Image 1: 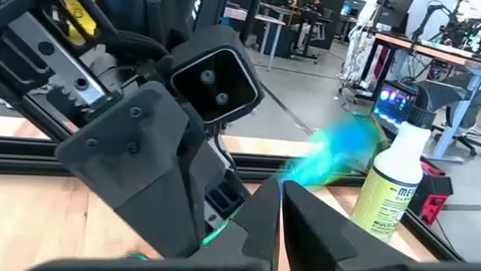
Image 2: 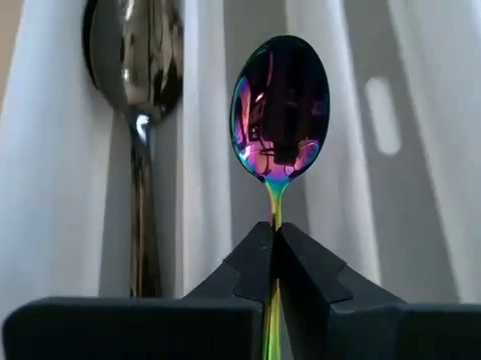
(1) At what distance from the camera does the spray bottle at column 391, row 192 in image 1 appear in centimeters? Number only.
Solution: 44.6
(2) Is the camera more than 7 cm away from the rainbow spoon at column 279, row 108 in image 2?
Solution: yes
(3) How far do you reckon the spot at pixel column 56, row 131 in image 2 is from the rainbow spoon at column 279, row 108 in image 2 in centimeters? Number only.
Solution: 8.4
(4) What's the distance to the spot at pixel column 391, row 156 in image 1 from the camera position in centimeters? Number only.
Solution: 45.0
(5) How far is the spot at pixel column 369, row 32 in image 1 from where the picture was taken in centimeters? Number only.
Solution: 400.0
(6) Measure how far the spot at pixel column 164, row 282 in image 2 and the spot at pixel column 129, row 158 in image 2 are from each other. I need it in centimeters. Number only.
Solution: 5.9
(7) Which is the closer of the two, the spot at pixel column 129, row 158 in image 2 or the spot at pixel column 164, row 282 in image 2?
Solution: spot at pixel column 164, row 282 in image 2
